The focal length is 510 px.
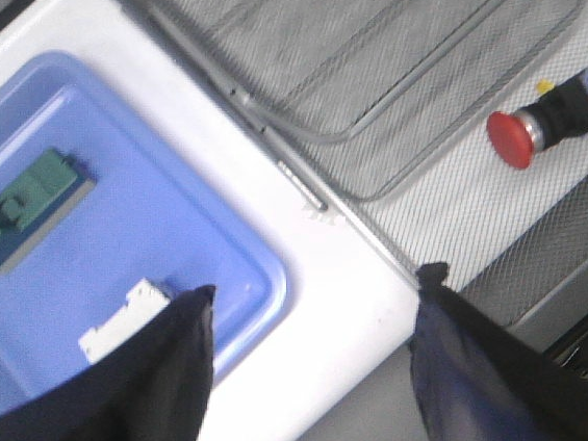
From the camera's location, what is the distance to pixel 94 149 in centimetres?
47.3

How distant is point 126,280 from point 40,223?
0.089 metres

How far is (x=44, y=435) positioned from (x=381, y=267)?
0.367 meters

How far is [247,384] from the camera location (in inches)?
16.54

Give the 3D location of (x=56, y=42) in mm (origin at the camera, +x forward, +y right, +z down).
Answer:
(502, -230, -174)

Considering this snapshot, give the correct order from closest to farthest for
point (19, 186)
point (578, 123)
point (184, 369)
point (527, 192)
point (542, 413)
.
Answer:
point (542, 413) → point (184, 369) → point (578, 123) → point (527, 192) → point (19, 186)

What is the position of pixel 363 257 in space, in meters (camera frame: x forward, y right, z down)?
(0.420, 0.057, 0.030)

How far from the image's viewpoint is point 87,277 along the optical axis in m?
0.456

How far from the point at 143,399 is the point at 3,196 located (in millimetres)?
435

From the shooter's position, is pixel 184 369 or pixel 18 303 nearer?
pixel 184 369

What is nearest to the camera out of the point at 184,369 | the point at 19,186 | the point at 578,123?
the point at 184,369

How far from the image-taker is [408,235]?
0.415 m

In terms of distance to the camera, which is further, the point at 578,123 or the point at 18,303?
the point at 18,303

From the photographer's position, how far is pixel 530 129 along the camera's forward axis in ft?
0.958

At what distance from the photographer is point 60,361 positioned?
0.450 metres

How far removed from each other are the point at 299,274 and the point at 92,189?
0.666 ft

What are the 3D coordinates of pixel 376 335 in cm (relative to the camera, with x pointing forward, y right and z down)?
(40.8, 6.5, 9.1)

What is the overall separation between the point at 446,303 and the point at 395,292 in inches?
12.34

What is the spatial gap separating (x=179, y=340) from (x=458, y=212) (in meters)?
0.352

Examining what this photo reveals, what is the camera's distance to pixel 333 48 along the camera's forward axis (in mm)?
441

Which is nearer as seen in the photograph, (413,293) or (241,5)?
(413,293)

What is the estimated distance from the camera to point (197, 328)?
0.103 m

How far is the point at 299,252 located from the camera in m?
0.430
